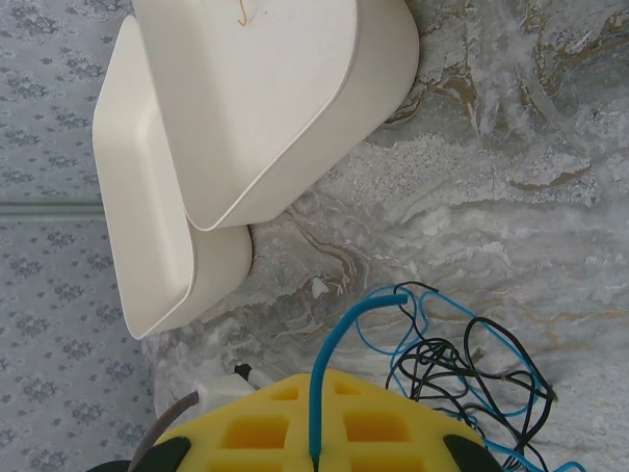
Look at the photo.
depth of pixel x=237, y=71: 17.3 in
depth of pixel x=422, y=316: 11.2 in
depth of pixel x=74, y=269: 31.8 in
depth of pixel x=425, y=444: 2.4 in
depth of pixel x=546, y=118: 8.6 in
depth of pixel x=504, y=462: 9.6 in
